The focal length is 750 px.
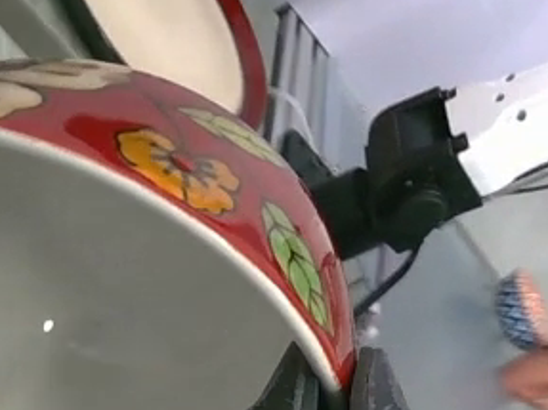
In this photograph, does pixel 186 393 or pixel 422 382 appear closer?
pixel 186 393

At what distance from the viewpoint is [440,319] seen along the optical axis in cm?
78.7

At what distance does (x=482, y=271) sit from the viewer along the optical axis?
1.006 metres

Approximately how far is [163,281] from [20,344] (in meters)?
0.040

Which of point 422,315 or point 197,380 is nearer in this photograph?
point 197,380

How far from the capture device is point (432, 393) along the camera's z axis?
682 mm

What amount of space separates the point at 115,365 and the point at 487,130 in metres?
0.344

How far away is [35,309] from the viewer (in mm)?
187

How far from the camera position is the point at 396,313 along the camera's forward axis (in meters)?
0.691

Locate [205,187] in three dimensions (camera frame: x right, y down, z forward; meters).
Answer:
(-0.010, -0.002, 0.116)

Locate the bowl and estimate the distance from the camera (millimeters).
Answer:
[20,290], 184 millimeters

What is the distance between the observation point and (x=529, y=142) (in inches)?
18.56

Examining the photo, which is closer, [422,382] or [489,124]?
[489,124]

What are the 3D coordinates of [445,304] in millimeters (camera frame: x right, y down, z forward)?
(193, 111, 819)

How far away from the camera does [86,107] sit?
0.120 metres

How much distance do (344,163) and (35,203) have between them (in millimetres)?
571

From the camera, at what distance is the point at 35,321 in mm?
188

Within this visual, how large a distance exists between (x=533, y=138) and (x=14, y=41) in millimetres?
306
